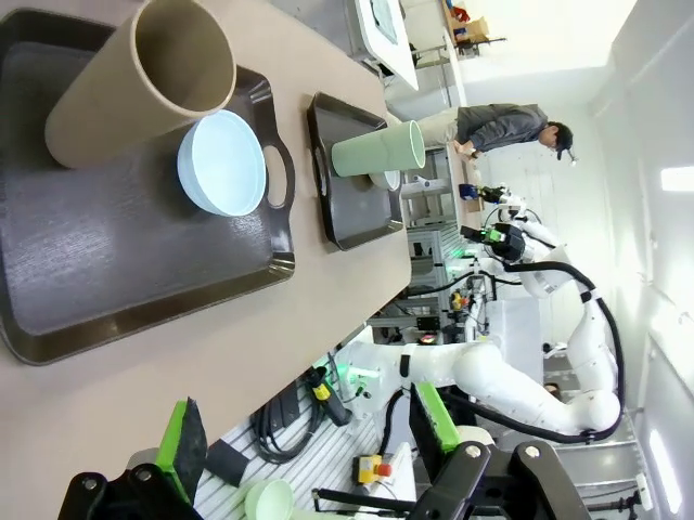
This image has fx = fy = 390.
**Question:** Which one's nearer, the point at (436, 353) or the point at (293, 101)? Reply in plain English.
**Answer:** It's the point at (293, 101).

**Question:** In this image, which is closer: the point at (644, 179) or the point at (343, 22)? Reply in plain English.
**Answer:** The point at (343, 22) is closer.

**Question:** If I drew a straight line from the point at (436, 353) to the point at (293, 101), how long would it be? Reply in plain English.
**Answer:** Roughly 67.0 cm in a straight line.

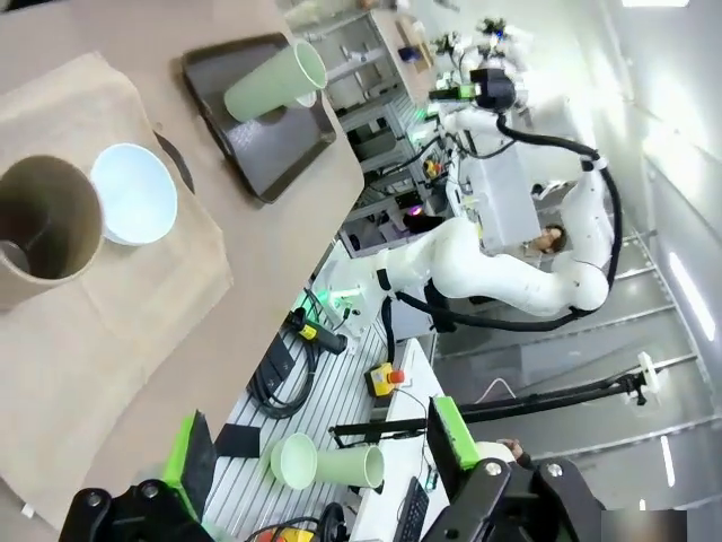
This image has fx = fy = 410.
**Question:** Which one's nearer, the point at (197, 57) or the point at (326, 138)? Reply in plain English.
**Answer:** It's the point at (197, 57).

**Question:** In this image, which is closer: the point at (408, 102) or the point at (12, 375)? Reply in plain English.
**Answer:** The point at (12, 375) is closer.

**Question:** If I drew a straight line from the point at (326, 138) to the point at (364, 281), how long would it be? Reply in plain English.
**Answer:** Roughly 35.9 cm in a straight line.

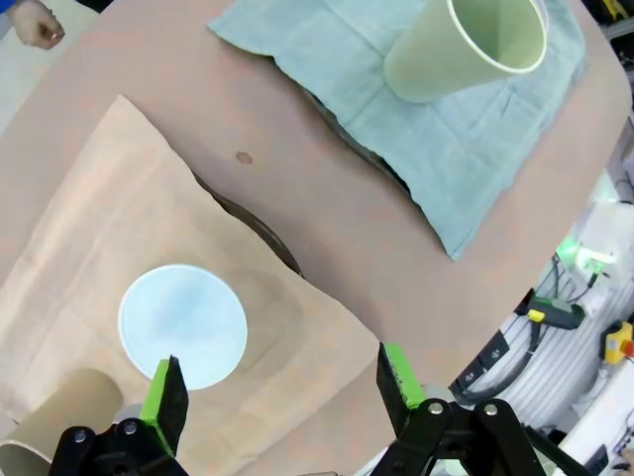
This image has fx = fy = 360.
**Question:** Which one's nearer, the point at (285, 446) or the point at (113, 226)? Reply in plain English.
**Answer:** It's the point at (113, 226).

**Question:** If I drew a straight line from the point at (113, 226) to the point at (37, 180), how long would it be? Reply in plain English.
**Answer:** Roughly 11.4 cm in a straight line.

